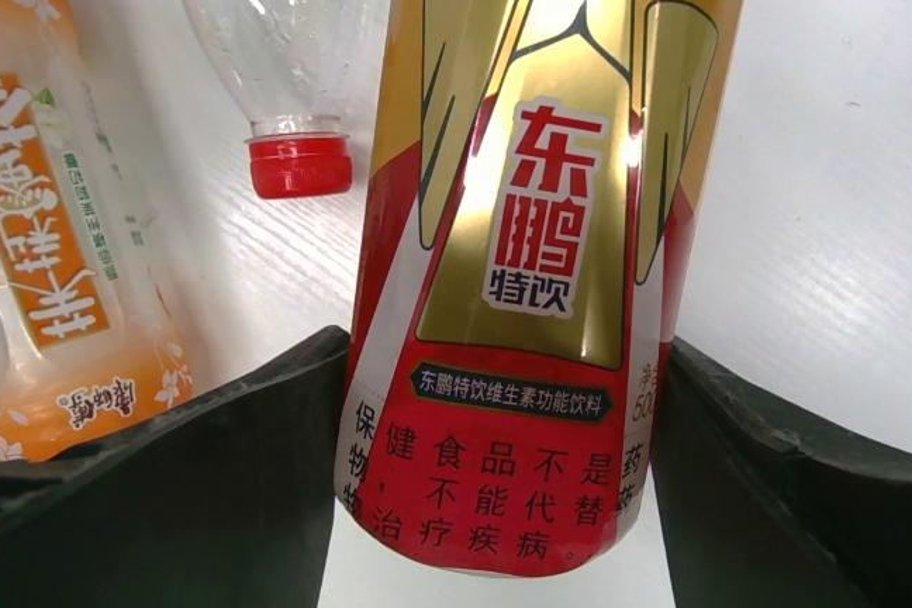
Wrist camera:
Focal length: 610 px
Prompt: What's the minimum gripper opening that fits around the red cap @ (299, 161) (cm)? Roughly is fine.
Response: 2 centimetres

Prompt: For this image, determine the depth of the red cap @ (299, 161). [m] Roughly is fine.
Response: 0.19 metres

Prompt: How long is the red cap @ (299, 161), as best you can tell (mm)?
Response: 31 millimetres

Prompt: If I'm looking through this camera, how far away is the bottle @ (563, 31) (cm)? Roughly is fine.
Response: 9 centimetres

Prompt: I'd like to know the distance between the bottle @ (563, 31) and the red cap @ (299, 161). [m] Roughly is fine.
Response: 0.12 metres

